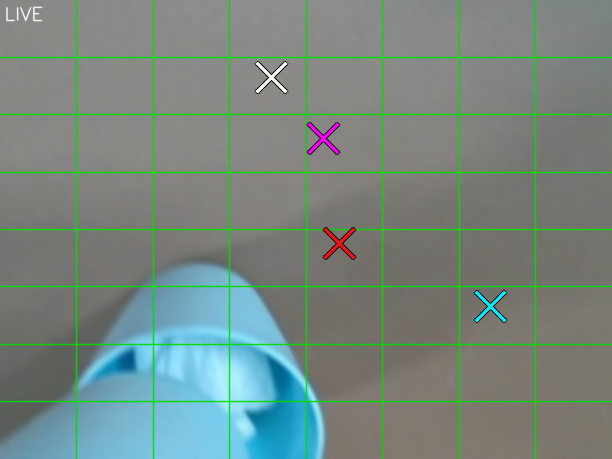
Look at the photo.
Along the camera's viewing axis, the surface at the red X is 268 mm out.
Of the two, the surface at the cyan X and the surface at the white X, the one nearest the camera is the surface at the white X.
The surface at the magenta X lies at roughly 255 mm from the camera.
